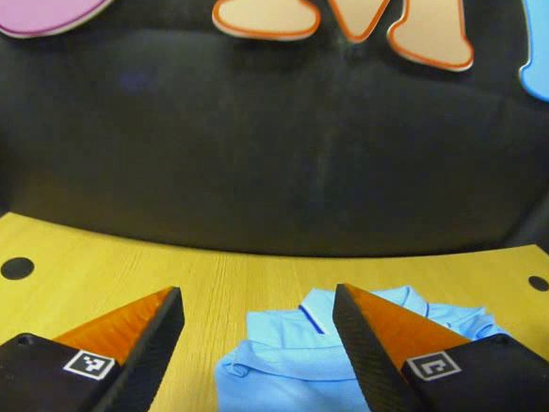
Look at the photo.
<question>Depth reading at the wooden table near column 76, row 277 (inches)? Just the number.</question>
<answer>11.6</answer>
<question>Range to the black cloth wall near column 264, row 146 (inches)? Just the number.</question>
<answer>12.7</answer>
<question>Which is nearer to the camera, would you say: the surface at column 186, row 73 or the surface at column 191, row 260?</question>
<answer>surface at column 186, row 73</answer>
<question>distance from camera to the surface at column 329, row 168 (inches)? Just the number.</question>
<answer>13.5</answer>
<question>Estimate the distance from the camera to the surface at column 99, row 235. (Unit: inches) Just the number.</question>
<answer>14.8</answer>
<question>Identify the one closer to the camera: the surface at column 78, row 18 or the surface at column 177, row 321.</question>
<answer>surface at column 177, row 321</answer>
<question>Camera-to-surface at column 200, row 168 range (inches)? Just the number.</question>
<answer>13.0</answer>
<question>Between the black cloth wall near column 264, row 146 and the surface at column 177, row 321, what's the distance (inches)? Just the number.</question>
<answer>9.4</answer>
